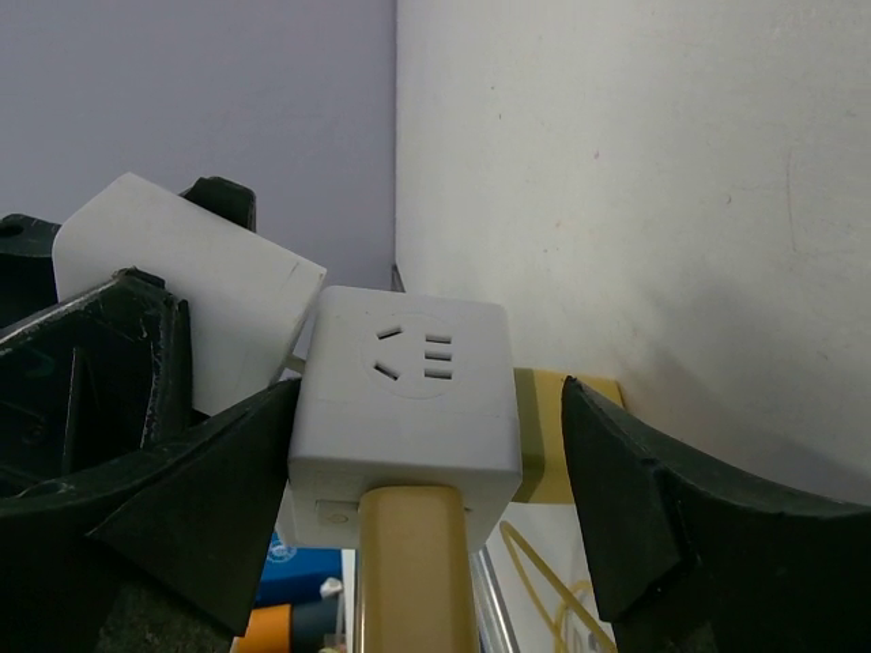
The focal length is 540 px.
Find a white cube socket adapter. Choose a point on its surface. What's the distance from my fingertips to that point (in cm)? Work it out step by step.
Where the fingertips would meet: at (427, 390), depth: about 14.9 cm
White cube socket adapter: at (410, 402), depth: about 13.5 cm
Forward = object depth - fingertip depth = 13.5 - 14.9 = -1.4 cm
Right of the fingertips: about -0.4 cm
Down from the fingertips: about 0.1 cm
Total distance = sqrt(forward^2 + right^2 + down^2) = sqrt((-1.4)^2 + (-0.4)^2 + 0.1^2) = 1.5 cm
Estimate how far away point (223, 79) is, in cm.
70.3
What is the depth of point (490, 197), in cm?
33.0
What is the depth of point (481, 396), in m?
0.139
